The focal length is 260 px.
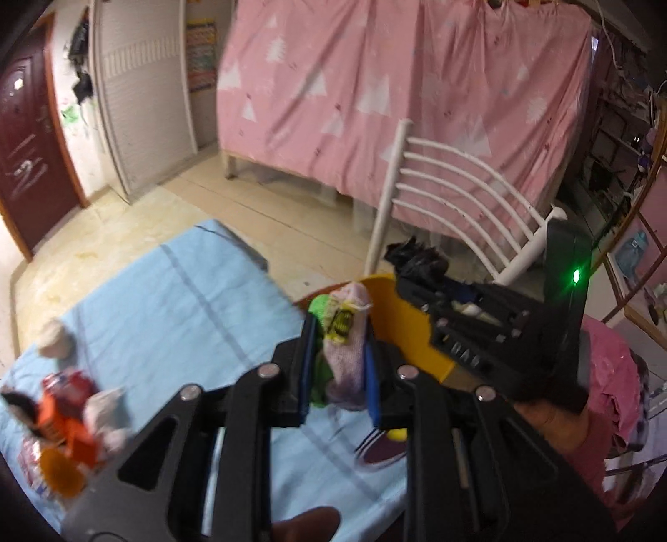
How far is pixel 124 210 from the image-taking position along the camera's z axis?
4.828 feet

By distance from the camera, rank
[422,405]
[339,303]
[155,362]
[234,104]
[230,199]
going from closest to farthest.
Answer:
[422,405] → [339,303] → [155,362] → [234,104] → [230,199]

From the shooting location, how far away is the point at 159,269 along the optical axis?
0.862 ft

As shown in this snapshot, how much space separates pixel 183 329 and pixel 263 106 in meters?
1.47

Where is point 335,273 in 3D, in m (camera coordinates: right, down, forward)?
(-0.010, 0.048, 1.277)

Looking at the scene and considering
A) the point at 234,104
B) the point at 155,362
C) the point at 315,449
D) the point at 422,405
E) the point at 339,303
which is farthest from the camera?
the point at 234,104

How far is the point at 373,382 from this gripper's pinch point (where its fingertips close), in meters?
0.06

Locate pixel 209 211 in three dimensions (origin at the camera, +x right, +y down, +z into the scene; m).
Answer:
(-0.840, -0.340, 1.512)

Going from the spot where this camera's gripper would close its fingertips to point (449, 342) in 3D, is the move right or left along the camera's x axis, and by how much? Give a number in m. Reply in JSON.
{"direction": "right", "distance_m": 0.068}

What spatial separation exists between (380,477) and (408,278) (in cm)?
16.7

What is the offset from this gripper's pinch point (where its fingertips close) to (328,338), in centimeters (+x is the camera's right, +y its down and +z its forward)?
(-0.3, -0.6, -3.4)

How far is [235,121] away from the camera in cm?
139.5

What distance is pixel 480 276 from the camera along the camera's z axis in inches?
50.95

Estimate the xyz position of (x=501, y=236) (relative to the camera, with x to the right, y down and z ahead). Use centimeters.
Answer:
(77.6, -13.0, 103.7)

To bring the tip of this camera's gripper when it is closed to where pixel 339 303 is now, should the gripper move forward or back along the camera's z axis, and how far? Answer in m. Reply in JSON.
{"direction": "back", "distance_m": 0.024}

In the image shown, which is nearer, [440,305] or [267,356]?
[440,305]

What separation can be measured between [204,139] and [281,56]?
1.30m

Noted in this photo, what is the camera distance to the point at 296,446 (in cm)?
16.3

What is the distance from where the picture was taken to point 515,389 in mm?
106

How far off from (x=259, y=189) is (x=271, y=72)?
828 mm

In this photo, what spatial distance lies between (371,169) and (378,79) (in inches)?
18.58

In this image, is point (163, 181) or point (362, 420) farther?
point (163, 181)

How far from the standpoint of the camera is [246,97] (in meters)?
1.26

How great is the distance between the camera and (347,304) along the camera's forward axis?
105 mm

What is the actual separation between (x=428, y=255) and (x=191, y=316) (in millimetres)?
236

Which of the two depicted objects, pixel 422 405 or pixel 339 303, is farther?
pixel 339 303

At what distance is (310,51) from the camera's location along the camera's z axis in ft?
3.26
